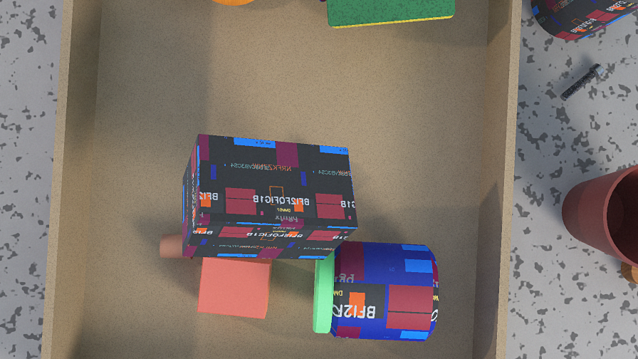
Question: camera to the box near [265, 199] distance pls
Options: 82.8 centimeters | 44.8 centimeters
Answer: 44.8 centimeters

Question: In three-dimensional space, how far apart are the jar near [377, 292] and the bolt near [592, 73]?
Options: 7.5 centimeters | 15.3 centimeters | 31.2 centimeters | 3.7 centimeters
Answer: 31.2 centimeters

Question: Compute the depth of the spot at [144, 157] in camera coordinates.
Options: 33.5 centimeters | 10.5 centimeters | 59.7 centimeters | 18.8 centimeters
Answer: 59.7 centimeters

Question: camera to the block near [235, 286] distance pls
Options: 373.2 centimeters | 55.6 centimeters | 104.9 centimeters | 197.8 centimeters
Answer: 55.6 centimeters

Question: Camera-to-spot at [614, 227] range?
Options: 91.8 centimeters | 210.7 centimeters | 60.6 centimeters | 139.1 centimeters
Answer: 60.6 centimeters

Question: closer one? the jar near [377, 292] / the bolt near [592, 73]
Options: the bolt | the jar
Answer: the jar

